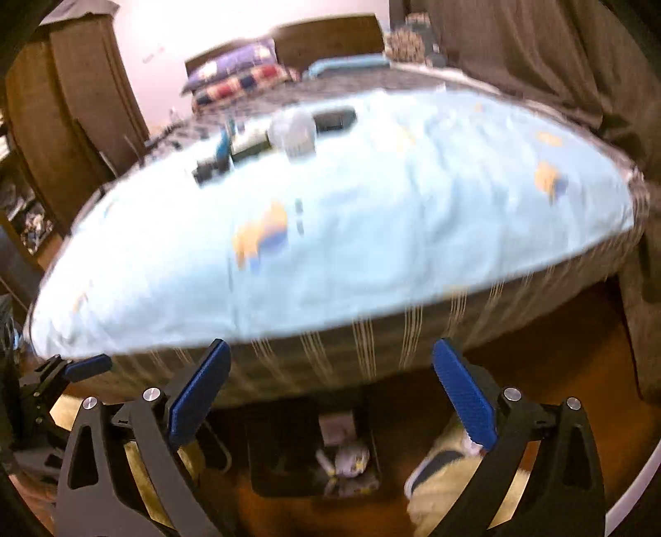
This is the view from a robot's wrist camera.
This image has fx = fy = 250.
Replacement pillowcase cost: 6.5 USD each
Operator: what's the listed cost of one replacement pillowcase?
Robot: 6.5 USD
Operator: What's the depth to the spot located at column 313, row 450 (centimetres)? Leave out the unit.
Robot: 45
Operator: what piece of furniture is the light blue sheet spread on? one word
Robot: Bed
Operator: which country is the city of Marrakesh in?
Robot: Marrakesh is in Morocco.
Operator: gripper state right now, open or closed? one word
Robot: Open
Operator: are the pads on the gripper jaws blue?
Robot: Yes, both jaw pads are blue.
